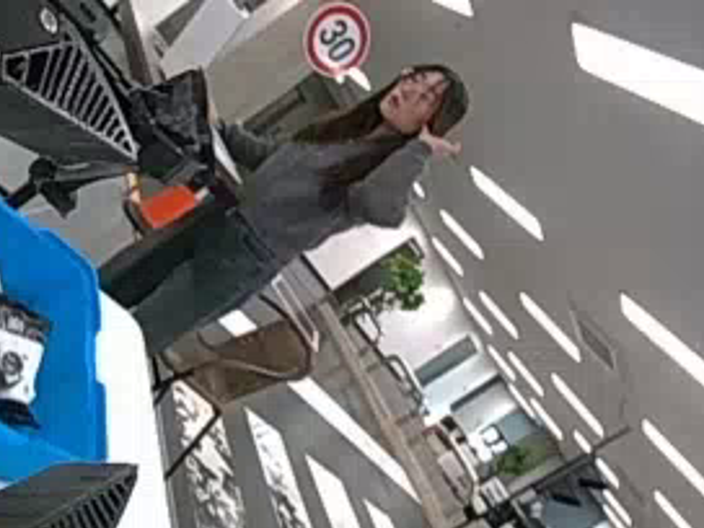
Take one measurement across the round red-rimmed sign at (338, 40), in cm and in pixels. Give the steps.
Real size ≈ 43.6 cm
Opposite edges: (304, 40), (368, 40)
Size in pixels = 368 − 304 = 64 px
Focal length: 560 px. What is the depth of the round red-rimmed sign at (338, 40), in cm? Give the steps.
Distance from the camera = focal length × real size / size in pixels = 560 × 43.6 / 64 = 381.5 cm
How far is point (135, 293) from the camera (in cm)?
146.8
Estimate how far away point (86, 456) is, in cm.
48.8
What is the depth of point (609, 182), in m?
3.592
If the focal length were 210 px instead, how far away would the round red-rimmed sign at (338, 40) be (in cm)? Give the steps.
Distance from the camera = focal length × real size / size in pixels = 210 × 43.6 / 64 = 143.1 cm
